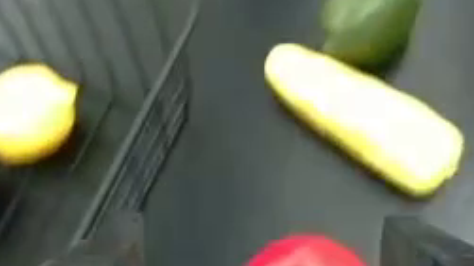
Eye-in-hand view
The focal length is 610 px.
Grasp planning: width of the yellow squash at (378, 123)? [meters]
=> 0.042
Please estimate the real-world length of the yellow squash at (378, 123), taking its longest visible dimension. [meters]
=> 0.122
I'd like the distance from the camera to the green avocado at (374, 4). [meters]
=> 0.340
